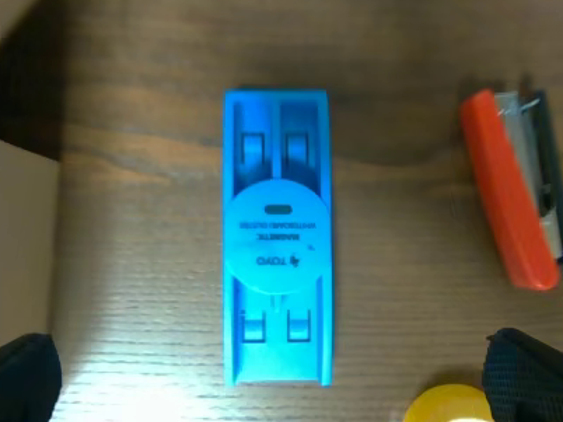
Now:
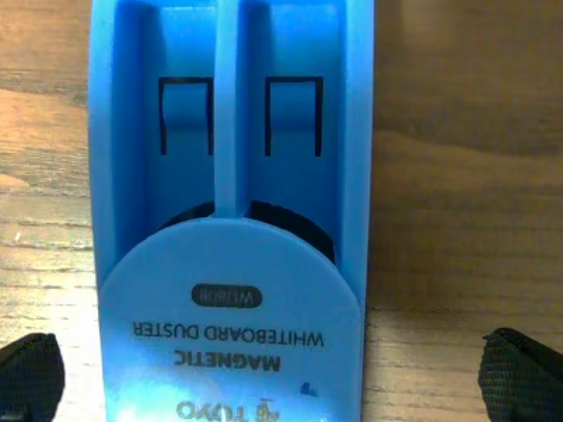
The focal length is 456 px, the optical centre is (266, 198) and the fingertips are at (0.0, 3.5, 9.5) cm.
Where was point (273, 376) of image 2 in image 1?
[296, 242]
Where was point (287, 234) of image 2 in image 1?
[301, 185]
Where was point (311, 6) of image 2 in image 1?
[303, 106]
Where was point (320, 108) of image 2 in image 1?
[307, 145]
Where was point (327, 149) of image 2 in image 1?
[311, 160]
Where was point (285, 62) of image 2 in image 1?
[293, 127]
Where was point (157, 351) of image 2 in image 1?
[249, 234]
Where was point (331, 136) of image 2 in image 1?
[313, 155]
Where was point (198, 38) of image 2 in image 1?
[257, 117]
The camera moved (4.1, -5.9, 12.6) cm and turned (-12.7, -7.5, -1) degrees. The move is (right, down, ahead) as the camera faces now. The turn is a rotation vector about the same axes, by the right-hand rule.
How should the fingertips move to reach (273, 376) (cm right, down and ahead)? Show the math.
Match in image 1: (296, 242)
Lens distortion: small
Corrected for the turn = (296, 242) rotated by (12.7, 7.5, 1) degrees = (357, 141)
Disparity in y = 141 - 376 = -235 px
Pixels from centre = 141 - 198 = -57 px
Depth = (focal length · move down - pixels from centre · move ahead) / disparity = (456 · (-5.9) - (-57) · 12.6) / (-235) = (-2690.4 - (-718.2)) / (-235) = -1972.2 / (-235) = 8.4 cm
Right of the camera = (x - centre x) · depth / focal length = (273 - 266) · 8.4 / 456 = 0.1 cm
Down from the camera = (y - centre y) · depth / focal length = (376 - 198) · 8.4 / 456 = 3.3 cm
From the fingertips = (right, down, depth) - fingertips = (0.1, 3.3, 8.4) - (0.0, 3.5, 9.5) = (0.1, -0.2, -1.1) cm
Between the fingers? yes
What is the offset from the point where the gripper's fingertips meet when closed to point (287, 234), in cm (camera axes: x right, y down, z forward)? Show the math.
Match in image 1: (301, 185)
Lens distortion: small
Corrected for the turn = (301, 185) rotated by (12.7, 7.5, 1) degrees = (366, 81)
Disparity in y = 81 - 234 = -153 px
Pixels from centre = 81 - 198 = -117 px
Depth = (focal length · move down - pixels from centre · move ahead) / disparity = (456 · (-5.9) - (-117) · 12.6) / (-153) = (-2690.4 - (-1474.2)) / (-153) = -1216.2 / (-153) = 7.9 cm
Right of the camera = (x - centre x) · depth / focal length = (287 - 266) · 7.9 / 456 = 0.4 cm
Down from the camera = (y - centre y) · depth / focal length = (234 - 198) · 7.9 / 456 = 0.6 cm
From the fingertips = (right, down, depth) - fingertips = (0.4, 0.6, 7.9) - (0.0, 3.5, 9.5) = (0.4, -2.9, -1.6) cm
Between the fingers? no
